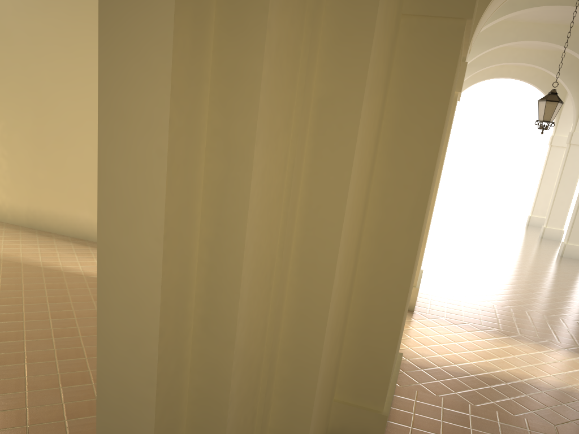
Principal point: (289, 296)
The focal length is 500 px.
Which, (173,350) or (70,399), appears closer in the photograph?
(173,350)

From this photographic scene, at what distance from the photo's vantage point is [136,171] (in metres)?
2.17

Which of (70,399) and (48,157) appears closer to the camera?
(70,399)

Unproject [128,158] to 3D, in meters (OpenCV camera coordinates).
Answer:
(-0.71, -0.60, 2.17)

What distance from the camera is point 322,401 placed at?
12.6 feet

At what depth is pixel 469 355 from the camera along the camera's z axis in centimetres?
706

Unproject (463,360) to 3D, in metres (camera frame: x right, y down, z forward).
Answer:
(2.41, 0.89, 6.86)

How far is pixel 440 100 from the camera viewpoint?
363 centimetres

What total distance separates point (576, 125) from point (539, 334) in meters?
13.6

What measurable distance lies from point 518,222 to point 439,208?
3.77 meters

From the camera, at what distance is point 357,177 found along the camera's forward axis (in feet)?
10.5

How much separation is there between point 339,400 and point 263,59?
3.12 metres

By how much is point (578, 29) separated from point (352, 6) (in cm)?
1527

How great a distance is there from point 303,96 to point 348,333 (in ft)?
7.12

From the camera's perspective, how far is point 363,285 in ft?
13.7

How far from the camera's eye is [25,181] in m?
10.5

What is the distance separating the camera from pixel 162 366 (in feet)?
8.10

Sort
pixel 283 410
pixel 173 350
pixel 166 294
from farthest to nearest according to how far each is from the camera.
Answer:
pixel 283 410
pixel 173 350
pixel 166 294

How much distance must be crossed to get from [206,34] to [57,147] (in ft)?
29.8

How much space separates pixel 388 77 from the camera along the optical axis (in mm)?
3581

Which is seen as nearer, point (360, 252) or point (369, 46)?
point (369, 46)

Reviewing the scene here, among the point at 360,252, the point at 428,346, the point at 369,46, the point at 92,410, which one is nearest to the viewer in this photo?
the point at 369,46

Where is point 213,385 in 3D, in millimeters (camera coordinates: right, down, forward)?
(-426, 500, 2773)
